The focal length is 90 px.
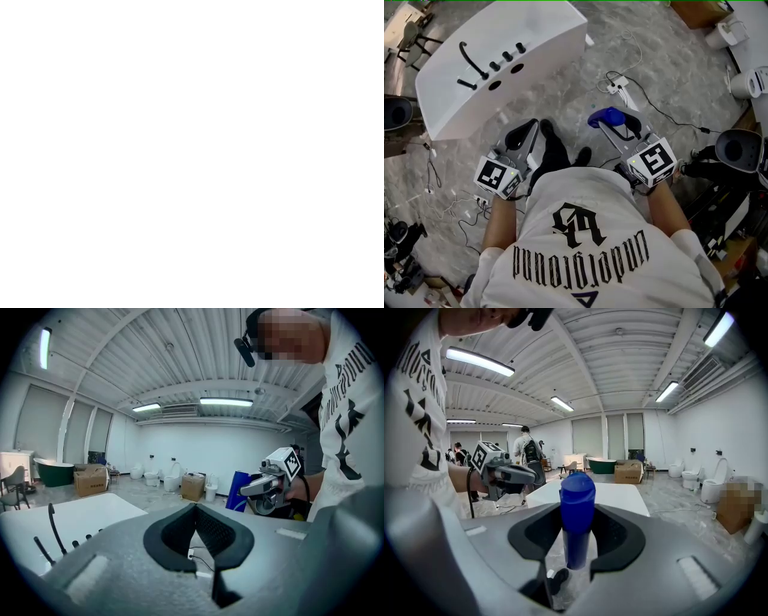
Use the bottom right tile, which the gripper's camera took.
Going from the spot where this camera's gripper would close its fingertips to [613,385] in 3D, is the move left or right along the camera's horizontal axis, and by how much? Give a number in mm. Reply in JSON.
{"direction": "right", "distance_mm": 1071}

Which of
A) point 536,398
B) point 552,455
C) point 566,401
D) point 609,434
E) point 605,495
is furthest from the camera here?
point 552,455

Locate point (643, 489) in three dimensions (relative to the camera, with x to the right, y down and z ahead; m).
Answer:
(1.846, 0.816, 2.149)

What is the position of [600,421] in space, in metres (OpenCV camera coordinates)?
(1.114, -1.879, 4.192)

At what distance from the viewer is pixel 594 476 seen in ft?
11.826

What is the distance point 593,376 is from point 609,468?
10.547 feet

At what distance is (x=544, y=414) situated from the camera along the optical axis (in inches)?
171.58

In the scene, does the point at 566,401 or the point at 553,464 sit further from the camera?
the point at 553,464

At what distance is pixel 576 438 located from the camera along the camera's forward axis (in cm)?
477.1

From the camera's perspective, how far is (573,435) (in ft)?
15.750

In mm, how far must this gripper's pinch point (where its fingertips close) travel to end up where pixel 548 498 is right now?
1178

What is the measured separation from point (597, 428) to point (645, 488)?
333.6 cm

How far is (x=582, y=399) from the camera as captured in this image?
10.046 ft

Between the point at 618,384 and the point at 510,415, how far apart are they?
4.785 meters

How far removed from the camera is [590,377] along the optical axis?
5.369ft

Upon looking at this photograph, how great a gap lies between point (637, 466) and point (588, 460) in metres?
2.088

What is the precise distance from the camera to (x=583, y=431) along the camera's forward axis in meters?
4.571

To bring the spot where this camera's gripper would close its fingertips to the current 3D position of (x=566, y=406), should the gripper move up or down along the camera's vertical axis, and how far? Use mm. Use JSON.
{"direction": "up", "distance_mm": 1874}

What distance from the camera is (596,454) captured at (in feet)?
14.807

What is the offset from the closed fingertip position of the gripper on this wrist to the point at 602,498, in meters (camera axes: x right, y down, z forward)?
(0.324, 0.449, 0.994)

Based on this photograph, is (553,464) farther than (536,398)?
Yes

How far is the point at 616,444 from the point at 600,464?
1.345m

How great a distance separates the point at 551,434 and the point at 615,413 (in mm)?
3664

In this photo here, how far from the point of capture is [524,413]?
3.750 metres

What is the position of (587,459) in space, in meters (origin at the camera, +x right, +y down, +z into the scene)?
(0.445, -0.042, 3.976)

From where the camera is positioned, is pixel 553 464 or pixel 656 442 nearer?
pixel 656 442

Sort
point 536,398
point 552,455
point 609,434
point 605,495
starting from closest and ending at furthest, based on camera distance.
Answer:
point 605,495, point 536,398, point 609,434, point 552,455
